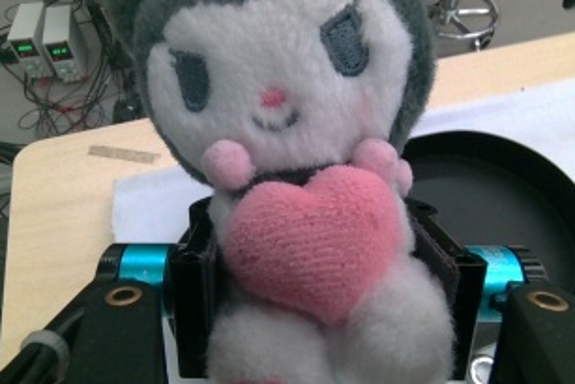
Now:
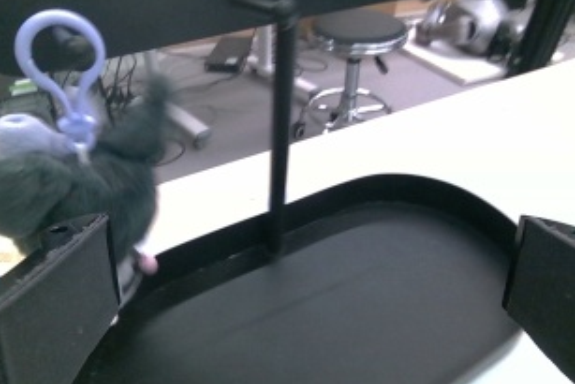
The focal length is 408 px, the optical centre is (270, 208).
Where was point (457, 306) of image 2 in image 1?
hidden
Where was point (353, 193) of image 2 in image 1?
[432, 145]
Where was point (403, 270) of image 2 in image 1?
[463, 231]
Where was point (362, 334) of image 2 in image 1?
hidden
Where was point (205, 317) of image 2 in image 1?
hidden
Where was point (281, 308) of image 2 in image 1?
hidden
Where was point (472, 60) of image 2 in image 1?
out of view
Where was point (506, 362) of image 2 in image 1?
hidden
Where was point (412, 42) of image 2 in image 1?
out of view
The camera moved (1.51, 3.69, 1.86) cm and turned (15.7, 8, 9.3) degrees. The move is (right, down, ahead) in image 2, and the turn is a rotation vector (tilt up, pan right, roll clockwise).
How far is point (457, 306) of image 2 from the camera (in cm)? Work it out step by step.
Match in image 1: hidden, so can't triangulate
Depth by eye ≈ 26.5 cm
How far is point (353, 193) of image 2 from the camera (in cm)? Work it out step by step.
Match in image 1: (432, 145)
Lens distortion: small
With the camera's turn undone = (432, 145) rotated by (-15.7, -8, -9.3) degrees = (365, 238)
Shift in y = 238 - 193 = 45 px
Pixels from centre = 238 - 208 = 30 px
Depth = (focal length × move down - pixels from centre × move ahead) / shift = (408 × 3.69 - 30 × 1.86) / 45 = (1505.52 - 55.8) / 45 = 1449.72 / 45 = 32.2 cm
